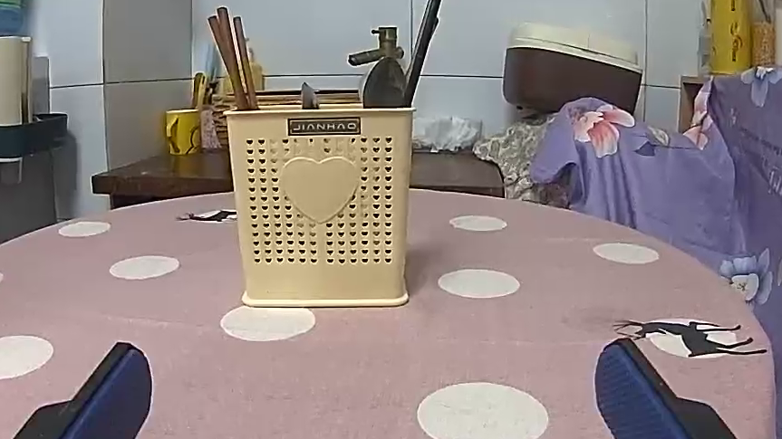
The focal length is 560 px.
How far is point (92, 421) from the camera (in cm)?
7.9
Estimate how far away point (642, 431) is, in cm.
8.6
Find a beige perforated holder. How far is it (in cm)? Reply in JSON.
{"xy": [323, 180], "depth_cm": 41.3}
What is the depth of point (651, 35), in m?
1.250
